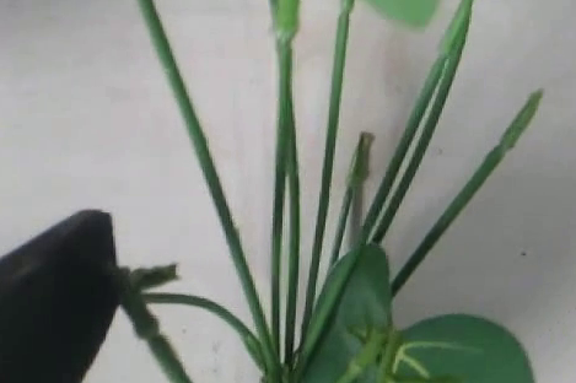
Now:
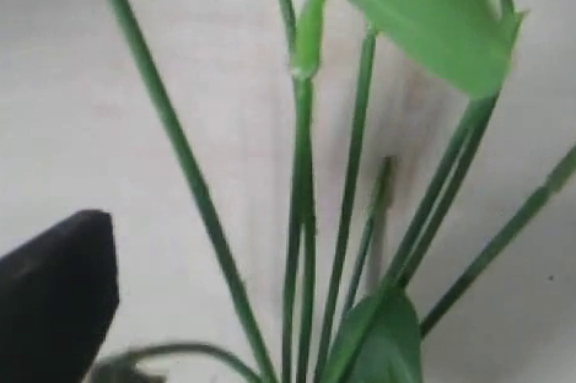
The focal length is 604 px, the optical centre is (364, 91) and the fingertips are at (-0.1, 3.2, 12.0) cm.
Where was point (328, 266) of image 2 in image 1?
[311, 236]
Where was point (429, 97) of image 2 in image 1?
[400, 83]
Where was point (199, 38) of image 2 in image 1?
[198, 28]
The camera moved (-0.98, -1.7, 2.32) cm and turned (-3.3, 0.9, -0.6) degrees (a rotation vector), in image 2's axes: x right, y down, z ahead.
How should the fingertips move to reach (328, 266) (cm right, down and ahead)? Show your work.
In image 1: (311, 236)
Lens distortion: small
Corrected for the turn = (311, 236) rotated by (3.3, -0.9, 0.6) degrees = (301, 199)
Parallax in y = 199 − 266 = -67 px
Pixels from centre = 199 − 91 = 108 px
Depth = (focal length × move down − pixels from centre × move ahead) / parallax = (604 × (-1.7) − 108 × 2.32) / (-67) = (-1026.8 − 250.56) / (-67) = -1277.36 / (-67) = 19.1 cm
Right of the camera = (x − centre x) × depth / focal length = (328 − 364) × 19.1 / 604 = -1.1 cm
Down from the camera = (y − centre y) × depth / focal length = (266 − 91) × 19.1 / 604 = 5.5 cm
Offset = (right, down, depth) − fingertips = (-1.1, 5.5, 19.1) − (-0.1, 3.2, 12.0) = (-1.0, 2.3, 7.1) cm
Between the fingers? no
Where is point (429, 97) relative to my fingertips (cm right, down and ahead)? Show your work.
In image 1: (400, 83)
Lens distortion: small
Corrected for the turn = (400, 83) rotated by (3.3, -0.9, 0.6) degrees = (391, 48)
Parallax in y = 48 − 97 = -49 px
Pixels from centre = 48 − 91 = -43 px
Depth = (focal length × move down − pixels from centre × move ahead) / parallax = (604 × (-1.7) − (-43) × 2.32) / (-49) = (-1026.8 − (-99.76)) / (-49) = -927.04 / (-49) = 18.9 cm
Right of the camera = (x − centre x) × depth / focal length = (429 − 364) × 18.9 / 604 = 2.0 cm
Down from the camera = (y − centre y) × depth / focal length = (97 − 91) × 18.9 / 604 = 0.2 cm
Offset = (right, down, depth) − fingertips = (2.0, 0.2, 18.9) − (-0.1, 3.2, 12.0) = (2.1, -3.0, 6.9) cm
Between the fingers? no
